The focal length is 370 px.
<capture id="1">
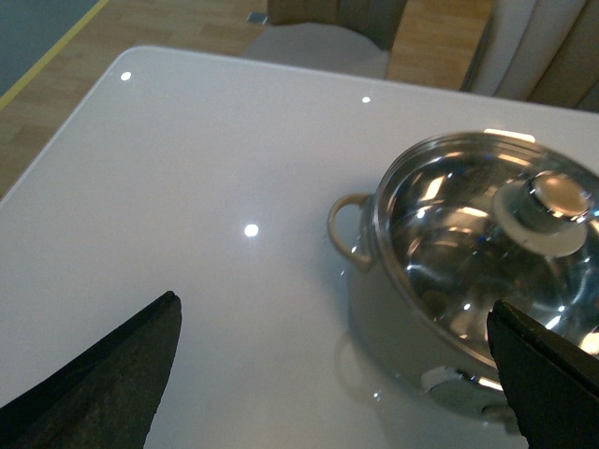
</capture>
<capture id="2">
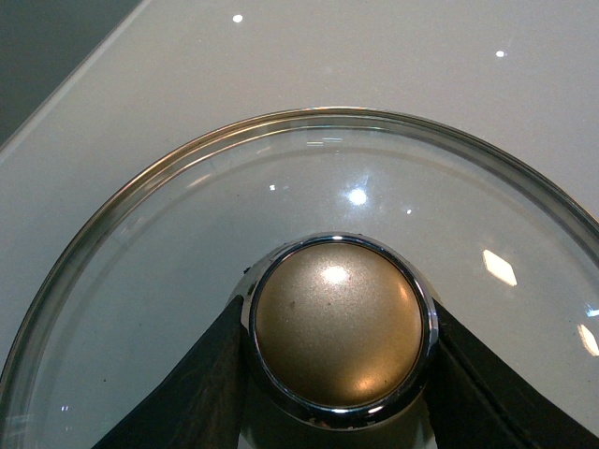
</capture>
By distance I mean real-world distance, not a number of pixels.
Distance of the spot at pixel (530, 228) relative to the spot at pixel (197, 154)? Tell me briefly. Somewhere around 0.160m.
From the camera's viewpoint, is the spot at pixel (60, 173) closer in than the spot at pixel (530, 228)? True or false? False
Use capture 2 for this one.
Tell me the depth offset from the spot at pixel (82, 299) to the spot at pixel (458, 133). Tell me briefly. About 0.033m.
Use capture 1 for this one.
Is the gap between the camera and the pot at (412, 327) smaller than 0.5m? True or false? True
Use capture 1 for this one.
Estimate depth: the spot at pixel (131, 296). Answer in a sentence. I'd say 0.414m.
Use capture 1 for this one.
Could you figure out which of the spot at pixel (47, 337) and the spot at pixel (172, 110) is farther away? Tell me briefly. The spot at pixel (172, 110).
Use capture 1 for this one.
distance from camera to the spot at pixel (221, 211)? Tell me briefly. Around 0.483m.
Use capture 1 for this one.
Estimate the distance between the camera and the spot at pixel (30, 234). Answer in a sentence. The depth is 0.452m.
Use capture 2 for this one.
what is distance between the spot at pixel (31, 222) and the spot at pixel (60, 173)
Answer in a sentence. That's roughly 0.032m.
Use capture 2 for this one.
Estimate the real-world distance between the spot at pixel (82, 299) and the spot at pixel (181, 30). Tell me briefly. About 0.206m.
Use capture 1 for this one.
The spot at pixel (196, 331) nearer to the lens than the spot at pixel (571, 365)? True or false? False
